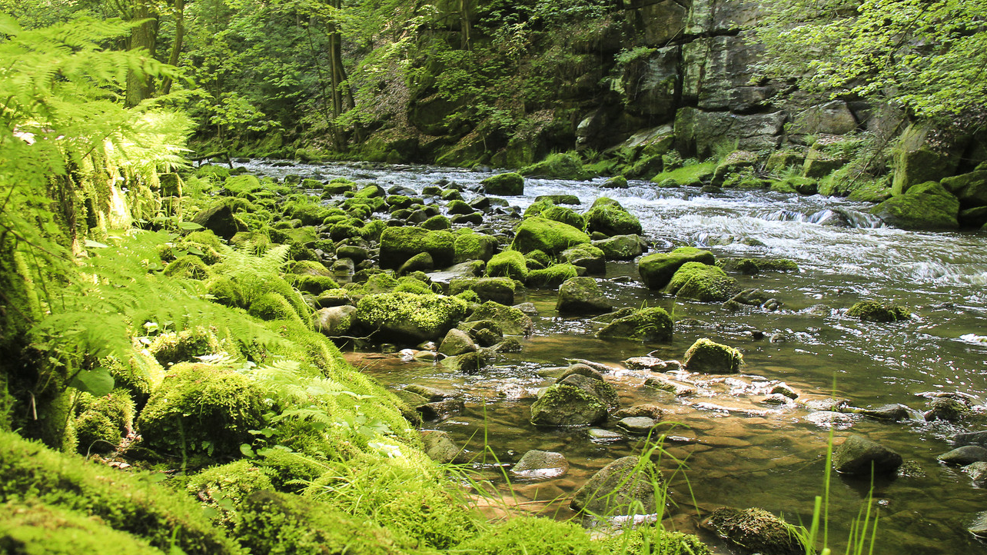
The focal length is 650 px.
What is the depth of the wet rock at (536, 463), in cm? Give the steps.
Opposite edges: (512, 468), (567, 468)
Real size ≈ 35.2 cm
Size in pixels = 567 − 512 = 55 px
Depth = focal length × real size ÷ size in pixels = 650 × 35.2 ÷ 55 = 416.0 cm
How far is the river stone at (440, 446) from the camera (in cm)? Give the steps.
Opposite edges: (424, 449), (460, 449)
Real size ≈ 23.0 cm
Size in pixels = 460 − 424 = 36 px
Depth = focal length × real size ÷ size in pixels = 650 × 23.0 ÷ 36 = 415.3 cm
